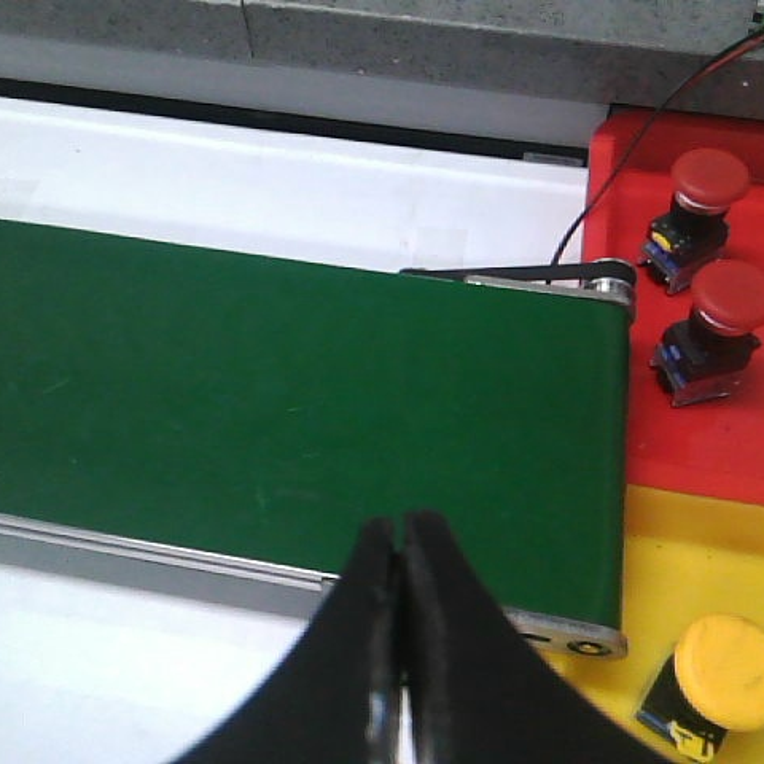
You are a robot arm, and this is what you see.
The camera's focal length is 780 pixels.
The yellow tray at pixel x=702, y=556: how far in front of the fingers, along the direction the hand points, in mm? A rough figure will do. 214
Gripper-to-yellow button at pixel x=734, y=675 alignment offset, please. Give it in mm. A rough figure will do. right 110, then down 119
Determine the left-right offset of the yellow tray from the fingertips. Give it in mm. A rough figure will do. right 138
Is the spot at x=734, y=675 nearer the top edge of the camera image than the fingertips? no
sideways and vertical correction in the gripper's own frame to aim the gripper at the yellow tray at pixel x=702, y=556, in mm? right 138, then down 141
